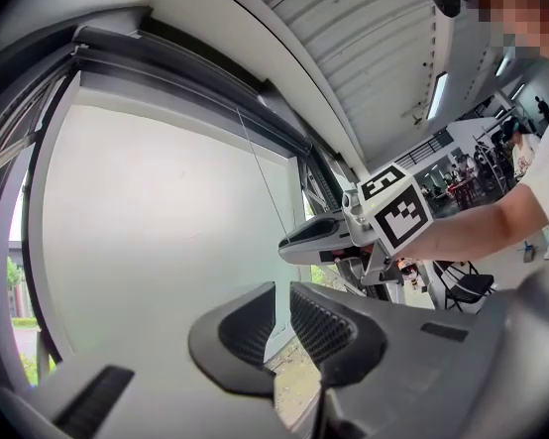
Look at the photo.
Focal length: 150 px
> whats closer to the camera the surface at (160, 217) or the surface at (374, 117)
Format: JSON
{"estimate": "surface at (160, 217)"}
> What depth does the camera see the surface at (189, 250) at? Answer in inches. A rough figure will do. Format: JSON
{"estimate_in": 13}
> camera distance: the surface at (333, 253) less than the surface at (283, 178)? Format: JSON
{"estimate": true}
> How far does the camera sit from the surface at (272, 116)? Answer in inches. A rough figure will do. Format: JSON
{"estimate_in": 17}
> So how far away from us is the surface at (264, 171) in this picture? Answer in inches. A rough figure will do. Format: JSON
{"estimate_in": 22}
